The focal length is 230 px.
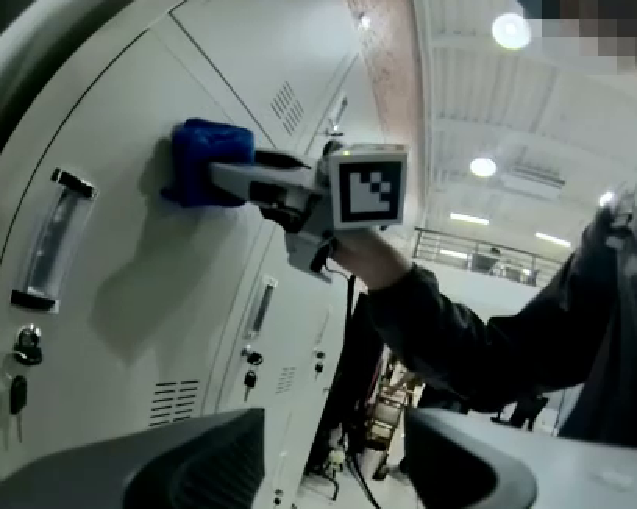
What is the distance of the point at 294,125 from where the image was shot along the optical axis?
37.6cm

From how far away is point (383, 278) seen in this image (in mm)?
261

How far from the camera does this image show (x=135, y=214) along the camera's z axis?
7.60 inches

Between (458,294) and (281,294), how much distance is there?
4.952 meters

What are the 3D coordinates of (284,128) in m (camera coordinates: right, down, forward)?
(-0.053, -0.197, 0.359)

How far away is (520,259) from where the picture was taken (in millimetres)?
4202

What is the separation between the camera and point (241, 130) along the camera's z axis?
0.223 metres

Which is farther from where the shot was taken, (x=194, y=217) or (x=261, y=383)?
(x=261, y=383)

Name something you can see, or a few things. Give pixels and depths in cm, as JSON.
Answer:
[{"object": "cloth", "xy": [208, 155], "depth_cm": 20.5}]

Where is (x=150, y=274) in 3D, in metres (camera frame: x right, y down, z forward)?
(-0.168, 0.013, 0.212)

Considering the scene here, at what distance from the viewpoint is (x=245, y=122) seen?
0.290 m

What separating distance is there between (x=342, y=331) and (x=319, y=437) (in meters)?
0.944

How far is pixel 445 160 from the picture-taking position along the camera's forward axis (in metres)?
4.251

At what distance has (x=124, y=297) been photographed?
188mm

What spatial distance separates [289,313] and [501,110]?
4565 mm

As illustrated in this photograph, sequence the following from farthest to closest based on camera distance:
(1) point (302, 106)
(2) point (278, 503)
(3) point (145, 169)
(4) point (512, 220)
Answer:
1. (4) point (512, 220)
2. (2) point (278, 503)
3. (1) point (302, 106)
4. (3) point (145, 169)

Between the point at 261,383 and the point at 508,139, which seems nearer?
the point at 261,383

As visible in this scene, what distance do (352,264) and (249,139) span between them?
166 mm
